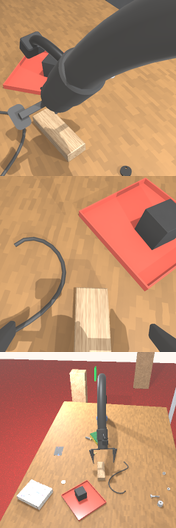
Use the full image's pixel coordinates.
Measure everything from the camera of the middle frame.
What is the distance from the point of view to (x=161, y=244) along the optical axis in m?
0.259

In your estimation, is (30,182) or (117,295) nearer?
(117,295)

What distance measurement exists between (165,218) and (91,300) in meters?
0.159

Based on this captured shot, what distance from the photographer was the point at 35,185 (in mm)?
316

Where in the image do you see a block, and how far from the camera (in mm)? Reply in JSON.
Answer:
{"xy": [92, 320], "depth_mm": 186}

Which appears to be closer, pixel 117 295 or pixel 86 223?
pixel 117 295

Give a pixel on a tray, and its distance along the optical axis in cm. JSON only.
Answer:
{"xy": [128, 242], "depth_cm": 26.5}

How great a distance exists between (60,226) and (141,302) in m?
0.186

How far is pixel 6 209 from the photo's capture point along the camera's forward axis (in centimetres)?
28.2

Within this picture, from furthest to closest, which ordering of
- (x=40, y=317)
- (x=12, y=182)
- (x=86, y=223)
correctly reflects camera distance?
(x=12, y=182) > (x=86, y=223) > (x=40, y=317)

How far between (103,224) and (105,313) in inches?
6.37

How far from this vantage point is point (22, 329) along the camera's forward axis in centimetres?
19.7

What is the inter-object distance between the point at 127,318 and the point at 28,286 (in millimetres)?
150

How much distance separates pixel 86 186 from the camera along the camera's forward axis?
324mm

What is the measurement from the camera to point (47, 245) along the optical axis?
0.250 m

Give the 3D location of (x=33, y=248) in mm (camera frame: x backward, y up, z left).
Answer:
(-250, 26, 93)

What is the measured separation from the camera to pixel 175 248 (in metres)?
0.267

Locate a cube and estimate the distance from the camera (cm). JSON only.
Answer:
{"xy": [162, 223], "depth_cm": 22.3}

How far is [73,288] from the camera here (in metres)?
0.227

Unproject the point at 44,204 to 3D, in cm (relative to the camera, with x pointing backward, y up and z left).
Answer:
(-29.4, 11.8, 8.7)
